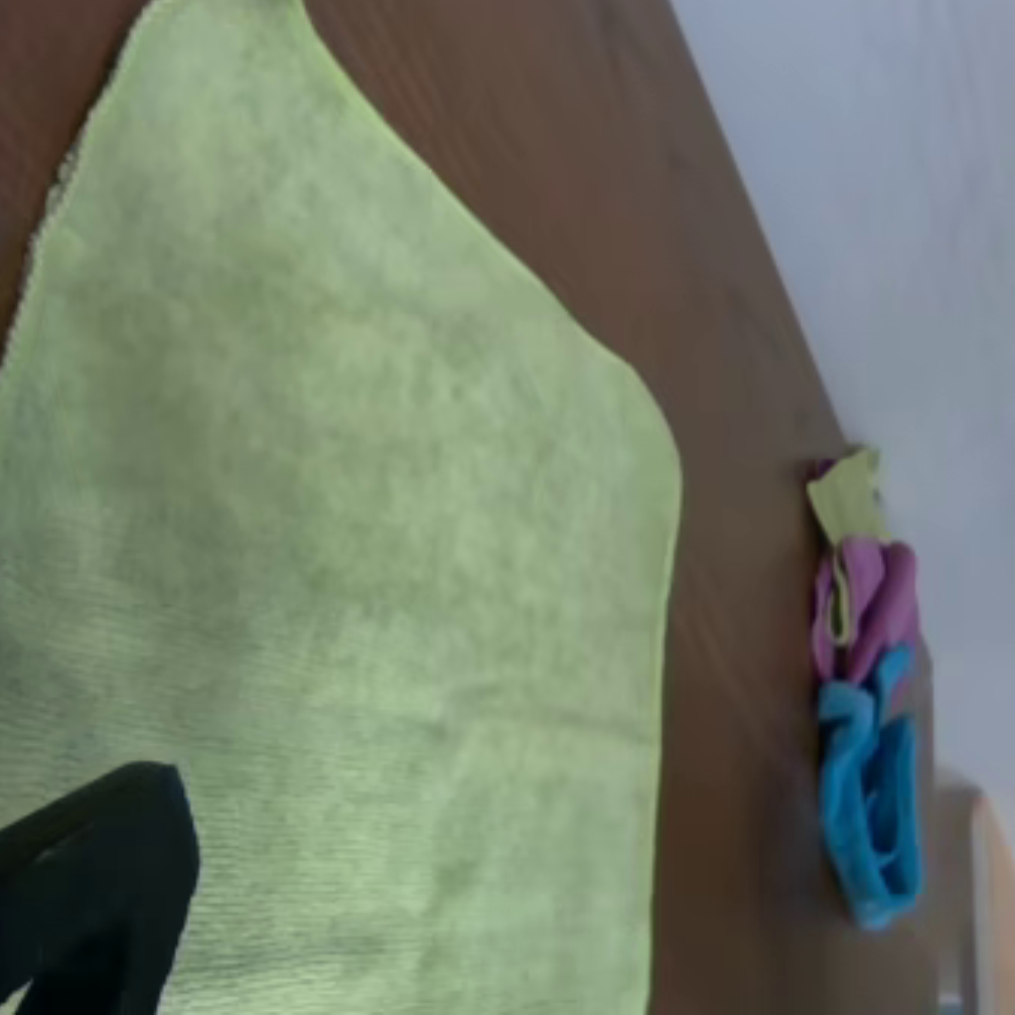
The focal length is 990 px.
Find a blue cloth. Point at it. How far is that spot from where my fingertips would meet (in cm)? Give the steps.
Where the fingertips would meet: pixel (623, 820), depth ≈ 9.5 cm
Blue cloth: pixel (871, 808), depth ≈ 70.9 cm
Forward = object depth - fingertip depth = 70.9 - 9.5 = 61.4 cm
Right of the fingertips ≈ 17.4 cm
Down from the fingertips ≈ 20.9 cm
Distance = √(forward² + right² + down²) = √(61.4² + 17.4² + 20.9²) = 67.2 cm
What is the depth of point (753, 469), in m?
0.610
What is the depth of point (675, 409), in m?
0.501
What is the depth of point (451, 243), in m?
0.335
